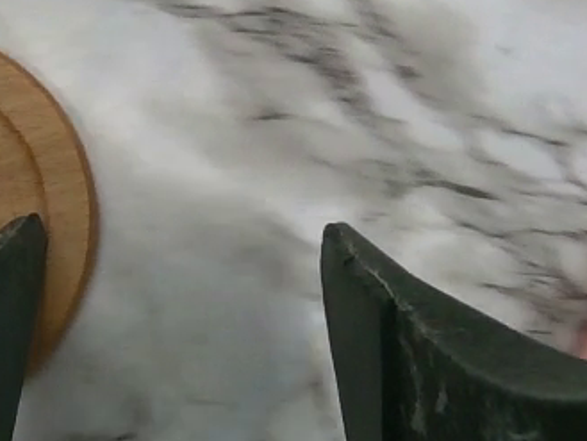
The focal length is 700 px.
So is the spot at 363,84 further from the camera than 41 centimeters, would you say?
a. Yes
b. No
b

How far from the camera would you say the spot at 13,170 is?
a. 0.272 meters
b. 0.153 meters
b

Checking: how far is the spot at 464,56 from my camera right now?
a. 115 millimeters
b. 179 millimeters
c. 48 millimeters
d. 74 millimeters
b

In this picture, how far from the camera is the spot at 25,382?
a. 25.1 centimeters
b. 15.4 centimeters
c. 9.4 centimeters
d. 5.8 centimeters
b

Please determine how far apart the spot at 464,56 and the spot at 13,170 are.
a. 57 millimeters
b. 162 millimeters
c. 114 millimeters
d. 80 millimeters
c

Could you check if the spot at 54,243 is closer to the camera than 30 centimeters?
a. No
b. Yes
b

